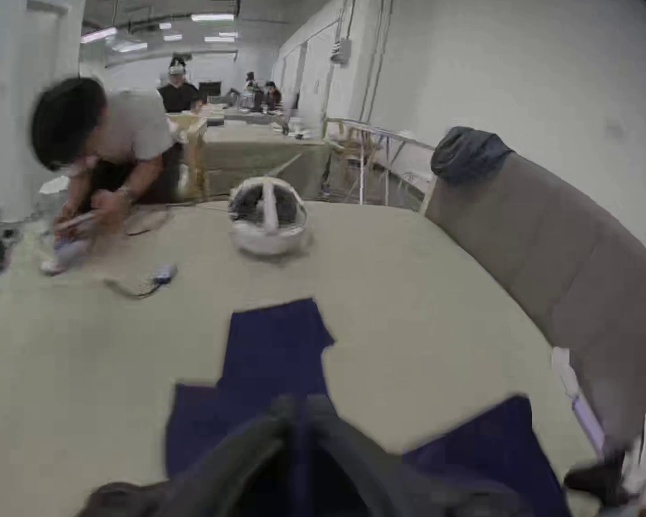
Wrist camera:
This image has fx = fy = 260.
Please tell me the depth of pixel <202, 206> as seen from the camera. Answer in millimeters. 737 millimeters
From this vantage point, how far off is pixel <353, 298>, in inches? 19.7 inches
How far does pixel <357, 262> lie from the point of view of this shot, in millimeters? 610 millimeters
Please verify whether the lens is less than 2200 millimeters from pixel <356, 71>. no
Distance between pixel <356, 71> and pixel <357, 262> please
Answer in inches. 133.3 inches
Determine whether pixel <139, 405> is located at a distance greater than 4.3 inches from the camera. yes
